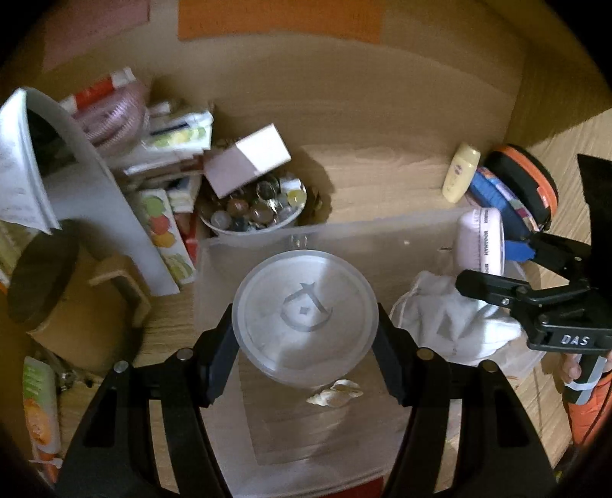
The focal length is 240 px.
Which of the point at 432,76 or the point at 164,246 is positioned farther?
the point at 432,76

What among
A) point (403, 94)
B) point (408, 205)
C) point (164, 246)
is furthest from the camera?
point (408, 205)

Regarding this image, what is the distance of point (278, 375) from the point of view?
79 millimetres

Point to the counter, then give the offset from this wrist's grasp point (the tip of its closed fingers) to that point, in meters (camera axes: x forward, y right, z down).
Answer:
[382,179], offset (0.188, 0.111, -0.133)

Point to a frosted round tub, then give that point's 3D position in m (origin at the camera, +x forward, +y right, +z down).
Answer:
[305,315], at (0.095, 0.000, 0.028)

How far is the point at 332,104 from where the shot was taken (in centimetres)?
22.5

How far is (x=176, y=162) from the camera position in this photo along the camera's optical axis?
133mm

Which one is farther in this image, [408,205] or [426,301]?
[408,205]

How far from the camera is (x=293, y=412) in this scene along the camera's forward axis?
0.14 meters

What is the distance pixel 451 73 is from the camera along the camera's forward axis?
205 millimetres

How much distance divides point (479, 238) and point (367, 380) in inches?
5.24

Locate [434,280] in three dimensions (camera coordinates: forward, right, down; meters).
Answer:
(0.148, 0.091, 0.023)

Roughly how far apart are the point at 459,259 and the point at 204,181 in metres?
0.21

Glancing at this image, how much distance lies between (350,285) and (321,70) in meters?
0.22

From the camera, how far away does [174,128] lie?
138 millimetres

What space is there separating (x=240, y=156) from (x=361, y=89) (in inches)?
6.30

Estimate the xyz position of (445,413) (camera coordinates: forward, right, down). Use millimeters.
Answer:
(45, 39, 46)

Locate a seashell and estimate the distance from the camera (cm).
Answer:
[336, 391], 14.1 cm

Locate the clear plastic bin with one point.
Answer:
(382, 229)

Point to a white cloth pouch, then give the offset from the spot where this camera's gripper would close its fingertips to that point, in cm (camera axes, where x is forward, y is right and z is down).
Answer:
(439, 326), offset (-0.3, 8.5, 1.5)

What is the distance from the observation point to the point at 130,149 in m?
0.12

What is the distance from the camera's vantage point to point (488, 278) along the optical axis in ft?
0.37
